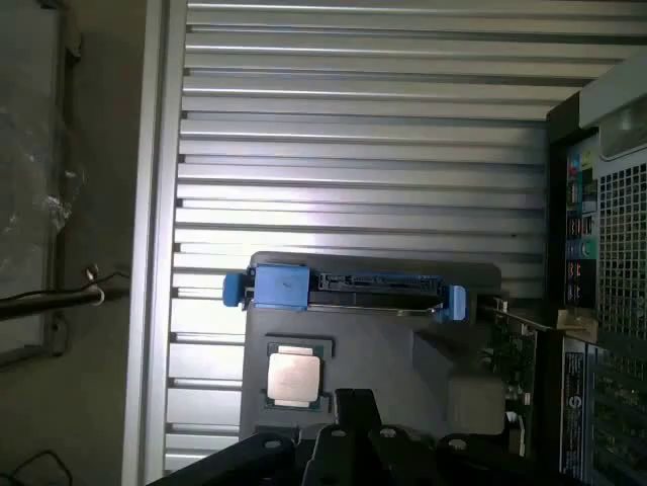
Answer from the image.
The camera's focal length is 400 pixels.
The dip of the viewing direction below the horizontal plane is 86°.
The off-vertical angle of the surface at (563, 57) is 90°.
